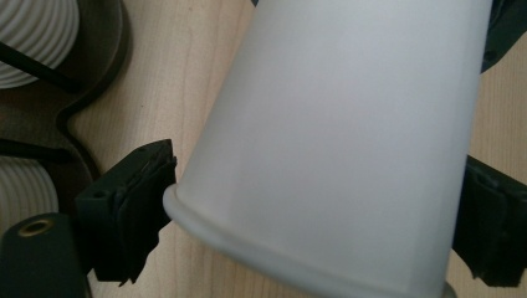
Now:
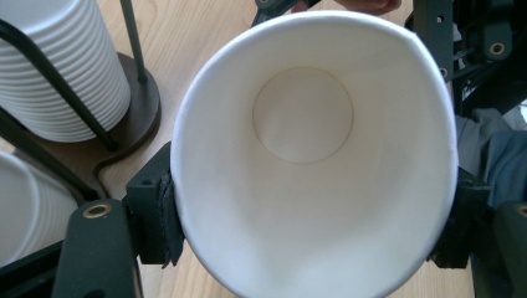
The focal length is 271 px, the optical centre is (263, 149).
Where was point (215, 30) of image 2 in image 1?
out of view
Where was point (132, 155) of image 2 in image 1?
[105, 94]
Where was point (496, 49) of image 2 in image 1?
moved
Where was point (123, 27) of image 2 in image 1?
out of view
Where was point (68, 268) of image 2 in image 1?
on the gripper
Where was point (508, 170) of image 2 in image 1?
out of view
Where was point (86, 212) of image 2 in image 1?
on the gripper
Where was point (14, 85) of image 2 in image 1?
out of view
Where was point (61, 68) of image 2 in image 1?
out of view
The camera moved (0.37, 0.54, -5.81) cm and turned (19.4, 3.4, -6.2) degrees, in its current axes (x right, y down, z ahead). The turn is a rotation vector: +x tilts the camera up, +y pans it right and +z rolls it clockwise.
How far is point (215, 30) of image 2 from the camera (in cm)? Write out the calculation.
Same point in image 1: out of view, so can't triangulate
Depth by eye ≈ 28.2 cm
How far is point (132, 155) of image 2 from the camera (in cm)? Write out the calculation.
Same point in image 1: (105, 94)
Lens distortion: small
Without the rotation = (105, 94) rotated by (-19.4, -3.4, 6.2) degrees = (88, 168)
Disparity in x = 88 − 132 = -44 px
Pixels from centre = 88 − 263 = -175 px
Depth = (focal length × move right − pixels from centre × move ahead) ÷ disparity = (271 × 0.37 − (-175) × (-5.81)) ÷ (-44) = (100.27 − 1016.75) ÷ (-44) = -916.48 ÷ (-44) = 20.8 cm
